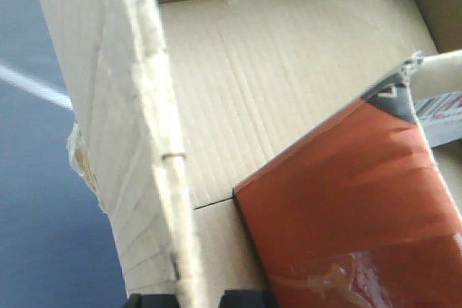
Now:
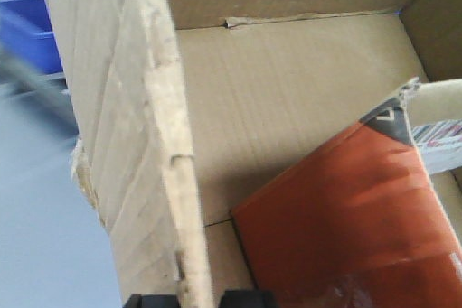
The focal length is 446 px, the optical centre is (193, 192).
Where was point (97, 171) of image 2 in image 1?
[97, 159]
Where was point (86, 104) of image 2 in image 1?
[81, 85]
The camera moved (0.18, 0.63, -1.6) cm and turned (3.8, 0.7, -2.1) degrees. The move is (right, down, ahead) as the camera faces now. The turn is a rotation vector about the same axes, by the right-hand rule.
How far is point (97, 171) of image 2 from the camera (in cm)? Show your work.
In image 1: (97, 159)
Lens distortion: small
Corrected for the turn = (97, 159) rotated by (-3.8, -0.7, 2.1) degrees = (92, 185)
Shift in y = 185 − 171 = 14 px
Pixels from centre = 185 − 192 = -7 px
Depth = (focal length × move down − pixels from centre × move ahead) ÷ shift = (446 × 0.63 − (-7) × (-1.6)) ÷ 14 = (280.98 − 11.2) ÷ 14 = 269.78 ÷ 14 = 19.3 cm
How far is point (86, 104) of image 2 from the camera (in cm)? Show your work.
In image 1: (81, 85)
Lens distortion: small
Corrected for the turn = (81, 85) rotated by (-3.8, -0.7, 2.1) degrees = (80, 111)
Shift in y = 111 − 104 = 7 px, too small to triangulate
Estimated depth ≈ 18.2 cm
